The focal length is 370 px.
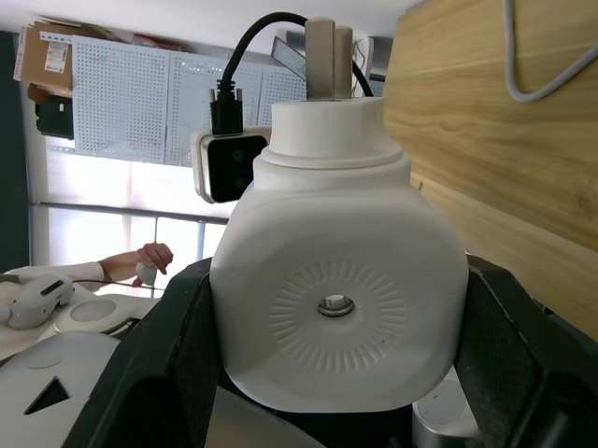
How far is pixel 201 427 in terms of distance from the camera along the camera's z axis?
0.234ft

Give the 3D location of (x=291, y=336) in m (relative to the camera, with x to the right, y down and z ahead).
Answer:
(-0.002, 0.025, 0.084)

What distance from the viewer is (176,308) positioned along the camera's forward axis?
0.071 metres

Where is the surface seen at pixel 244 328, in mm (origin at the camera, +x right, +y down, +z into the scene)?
(-13, 23, 81)

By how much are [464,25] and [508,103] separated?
0.484 ft

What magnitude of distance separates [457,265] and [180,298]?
58 mm

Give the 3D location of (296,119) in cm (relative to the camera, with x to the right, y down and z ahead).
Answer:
(-0.1, -2.1, 7.4)

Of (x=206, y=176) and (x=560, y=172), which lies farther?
(x=560, y=172)

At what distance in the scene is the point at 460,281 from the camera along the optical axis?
0.256ft

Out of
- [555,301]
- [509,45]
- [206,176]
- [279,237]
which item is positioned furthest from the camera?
[509,45]

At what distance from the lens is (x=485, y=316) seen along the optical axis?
0.074m

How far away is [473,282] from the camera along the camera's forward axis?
8.1cm

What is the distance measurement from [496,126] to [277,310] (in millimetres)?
370

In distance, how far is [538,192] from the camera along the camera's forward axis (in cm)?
30.8

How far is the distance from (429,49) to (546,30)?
8.82 inches

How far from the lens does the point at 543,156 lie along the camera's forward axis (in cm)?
30.6

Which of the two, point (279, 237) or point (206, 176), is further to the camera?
point (206, 176)

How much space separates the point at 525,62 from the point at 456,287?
1.155 feet

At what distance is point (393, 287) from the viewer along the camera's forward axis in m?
0.078

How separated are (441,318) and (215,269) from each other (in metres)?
0.050

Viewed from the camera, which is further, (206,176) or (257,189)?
(206,176)

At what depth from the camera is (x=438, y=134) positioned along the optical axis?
1.565ft

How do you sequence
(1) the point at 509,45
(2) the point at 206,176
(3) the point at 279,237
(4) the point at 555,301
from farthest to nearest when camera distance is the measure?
1. (1) the point at 509,45
2. (4) the point at 555,301
3. (2) the point at 206,176
4. (3) the point at 279,237
